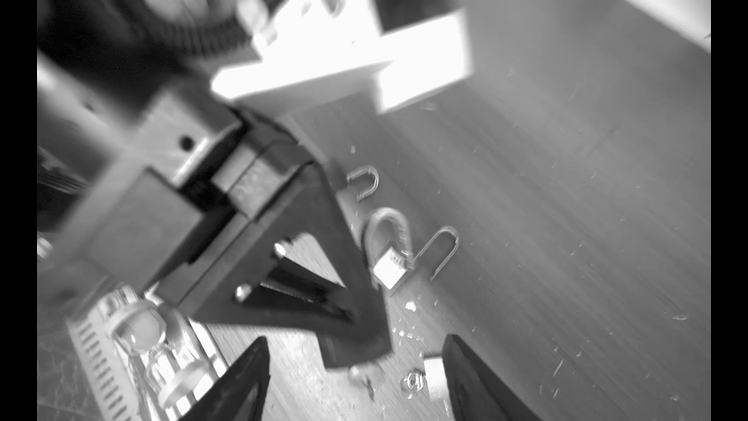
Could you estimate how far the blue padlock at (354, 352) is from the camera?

0.120 meters

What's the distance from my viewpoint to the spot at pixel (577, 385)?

0.234 meters

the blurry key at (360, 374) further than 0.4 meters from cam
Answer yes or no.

no

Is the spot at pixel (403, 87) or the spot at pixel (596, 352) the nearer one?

the spot at pixel (403, 87)

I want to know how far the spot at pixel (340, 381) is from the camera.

0.249 meters

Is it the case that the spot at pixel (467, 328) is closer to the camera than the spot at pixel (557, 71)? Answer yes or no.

yes

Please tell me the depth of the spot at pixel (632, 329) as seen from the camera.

0.242 meters

